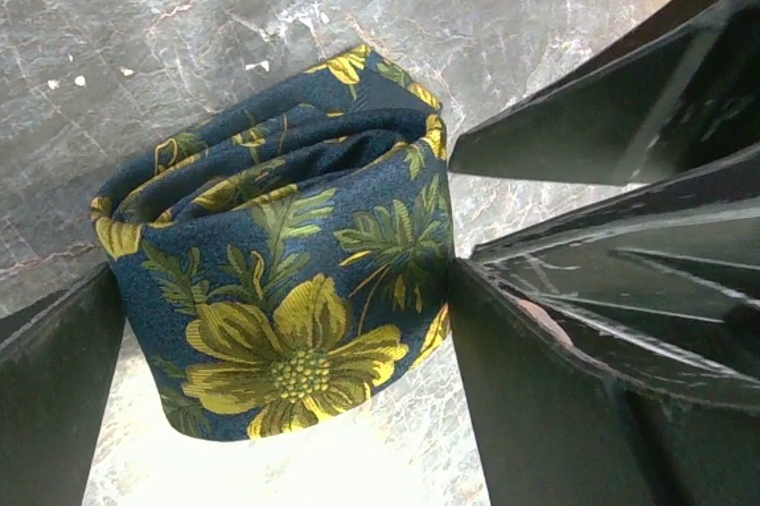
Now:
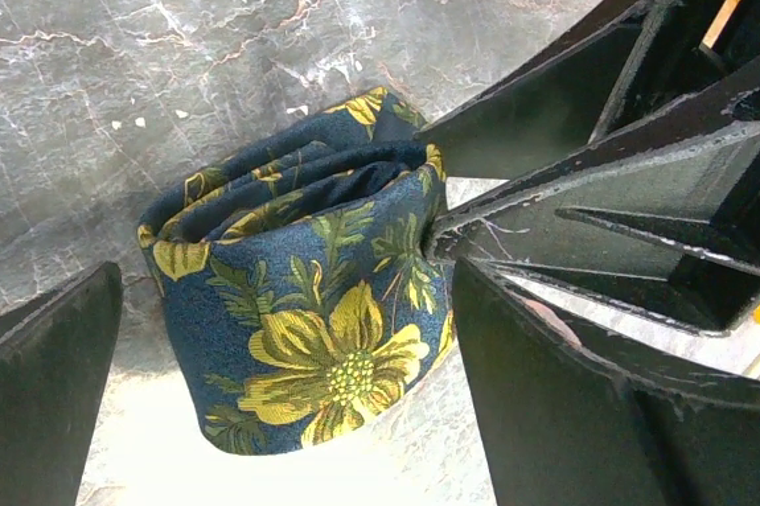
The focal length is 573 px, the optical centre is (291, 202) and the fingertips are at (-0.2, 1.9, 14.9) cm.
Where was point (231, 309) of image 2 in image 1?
[167, 295]
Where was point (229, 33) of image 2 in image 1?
out of view
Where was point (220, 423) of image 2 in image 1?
[170, 404]
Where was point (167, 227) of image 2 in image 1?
[129, 198]
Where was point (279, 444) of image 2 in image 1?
[225, 432]
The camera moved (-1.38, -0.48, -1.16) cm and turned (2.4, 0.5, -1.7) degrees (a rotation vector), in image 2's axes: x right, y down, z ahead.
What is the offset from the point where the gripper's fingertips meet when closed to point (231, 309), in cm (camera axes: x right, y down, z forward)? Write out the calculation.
Same point in image 1: (167, 295)
Lens distortion: small
Without the rotation = (167, 295) rotated by (-2.4, -0.5, 1.7) degrees = (158, 316)
Disparity in x = 158 − 231 = -73 px
Pixels from centre = 158 − 291 = -133 px
Depth = (focal length × move right − pixels from centre × move ahead) ÷ disparity = (573 × (-1.38) − (-133) × (-1.16)) ÷ (-73) = (-790.74 − 154.28) ÷ (-73) = -945.02 ÷ (-73) = 12.9 cm
Right of the camera = (x − centre x) × depth ÷ focal length = (231 − 291) × 12.9 ÷ 573 = -1.4 cm
Down from the camera = (y − centre y) × depth ÷ focal length = (309 − 202) × 12.9 ÷ 573 = 2.4 cm
From the fingertips = (right, down, depth) − fingertips = (-1.4, 2.4, 12.9) − (-0.2, 1.9, 14.9) = (-1.2, 0.5, -2.0) cm
Between the fingers? maybe
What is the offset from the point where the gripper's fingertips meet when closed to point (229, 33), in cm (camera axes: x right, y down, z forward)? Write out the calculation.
Same point in image 1: out of view, so can't triangulate
Depth ≈ 18.4 cm
Right of the camera = (x − centre x) × depth ÷ focal length = (229 − 291) × 18.4 ÷ 573 = -2.0 cm
Down from the camera = (y − centre y) × depth ÷ focal length = (33 − 202) × 18.4 ÷ 573 = -5.4 cm
From the fingertips = (right, down, depth) − fingertips = (-2.0, -5.4, 18.4) − (-0.2, 1.9, 14.9) = (-1.8, -7.3, 3.5) cm
Between the fingers? no
